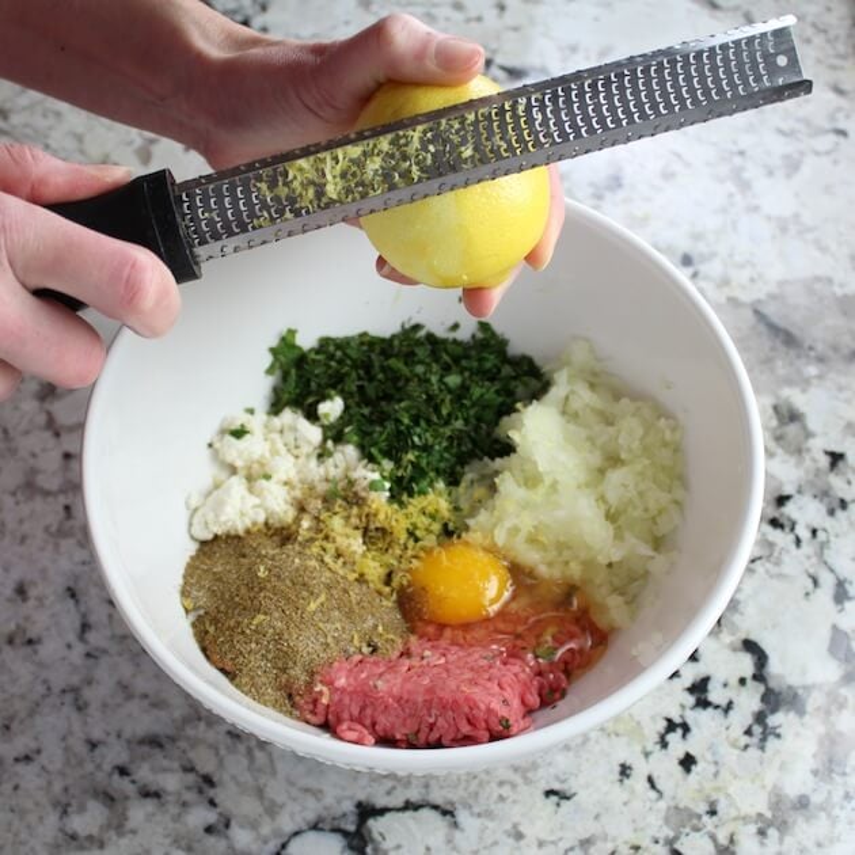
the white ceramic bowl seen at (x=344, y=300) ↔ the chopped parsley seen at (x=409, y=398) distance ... 53 mm
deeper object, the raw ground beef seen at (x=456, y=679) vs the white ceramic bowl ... The white ceramic bowl
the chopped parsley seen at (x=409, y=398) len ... 118 mm
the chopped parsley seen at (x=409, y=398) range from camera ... 706 mm
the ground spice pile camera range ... 641 mm
